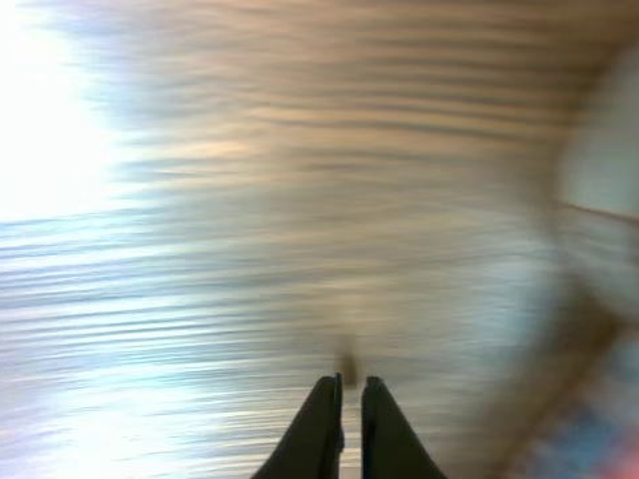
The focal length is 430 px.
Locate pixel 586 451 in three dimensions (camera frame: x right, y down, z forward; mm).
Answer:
(64, 51, 98)

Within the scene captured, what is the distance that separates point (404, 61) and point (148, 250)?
0.064m

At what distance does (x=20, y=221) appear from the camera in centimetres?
9.1

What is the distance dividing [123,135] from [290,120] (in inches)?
1.28

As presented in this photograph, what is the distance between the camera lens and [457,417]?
0.103 meters

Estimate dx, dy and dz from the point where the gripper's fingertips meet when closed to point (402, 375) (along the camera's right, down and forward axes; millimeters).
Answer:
(13, -3, 5)

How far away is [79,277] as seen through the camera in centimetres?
9.5

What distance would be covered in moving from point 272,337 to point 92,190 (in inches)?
1.88

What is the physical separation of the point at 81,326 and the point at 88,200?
0.029 metres

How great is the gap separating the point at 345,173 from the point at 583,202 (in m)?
0.051

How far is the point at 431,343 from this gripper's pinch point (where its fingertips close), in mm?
22

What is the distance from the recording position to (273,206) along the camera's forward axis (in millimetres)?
89

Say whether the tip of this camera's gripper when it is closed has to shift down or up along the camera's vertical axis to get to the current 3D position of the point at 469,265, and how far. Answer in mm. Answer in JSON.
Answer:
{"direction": "up", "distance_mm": 29}

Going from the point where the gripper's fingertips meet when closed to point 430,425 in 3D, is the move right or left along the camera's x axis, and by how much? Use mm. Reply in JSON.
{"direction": "right", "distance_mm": 20}

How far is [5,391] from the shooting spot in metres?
0.104

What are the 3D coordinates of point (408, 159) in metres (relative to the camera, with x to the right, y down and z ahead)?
(0.018, -0.016, 0.085)

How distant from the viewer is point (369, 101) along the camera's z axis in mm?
83

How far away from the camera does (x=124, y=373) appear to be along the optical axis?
10.2cm

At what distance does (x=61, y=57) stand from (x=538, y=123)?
0.298ft

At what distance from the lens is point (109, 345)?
10.0 centimetres

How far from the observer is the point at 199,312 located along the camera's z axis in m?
0.096

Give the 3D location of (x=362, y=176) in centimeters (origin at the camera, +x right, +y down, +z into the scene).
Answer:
(0.9, -1.3, 8.7)
